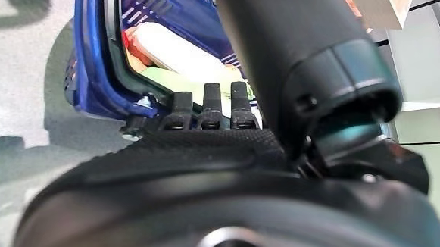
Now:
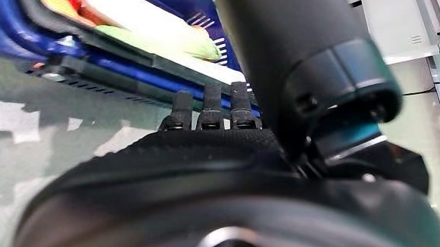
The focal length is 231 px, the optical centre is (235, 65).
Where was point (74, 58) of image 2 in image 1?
[149, 119]
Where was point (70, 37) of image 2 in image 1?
[146, 98]
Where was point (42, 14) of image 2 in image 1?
[128, 76]
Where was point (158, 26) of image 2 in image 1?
[202, 70]
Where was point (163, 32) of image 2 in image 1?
[206, 76]
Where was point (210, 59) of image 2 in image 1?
hidden
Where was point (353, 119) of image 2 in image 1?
on the gripper
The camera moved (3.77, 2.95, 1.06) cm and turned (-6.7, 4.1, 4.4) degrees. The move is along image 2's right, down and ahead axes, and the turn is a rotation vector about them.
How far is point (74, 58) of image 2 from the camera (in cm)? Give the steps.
Same point in image 1: (149, 119)
Lens distortion: small
Without the rotation = (149, 119) rotated by (6.7, -4.1, -4.4) degrees = (135, 99)
Disparity in x = 135 - 74 = 61 px
Pixels from centre = 135 - 235 = -100 px
Depth = (focal length · move right - pixels from centre · move ahead) / disparity = (231 · 3.77 - (-100) · 1.06) / 61 = (870.87 - (-106)) / 61 = 976.87 / 61 = 16.0 cm
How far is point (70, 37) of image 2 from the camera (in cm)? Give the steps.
Same point in image 1: (146, 98)
Lens distortion: small
Without the rotation = (146, 98) rotated by (6.7, -4.1, -4.4) degrees = (129, 79)
Disparity in x = 129 - 70 = 59 px
Pixels from centre = 129 - 235 = -106 px
Depth = (focal length · move right - pixels from centre · move ahead) / disparity = (231 · 3.77 - (-106) · 1.06) / 59 = (870.87 - (-112.36)) / 59 = 983.23 / 59 = 16.7 cm
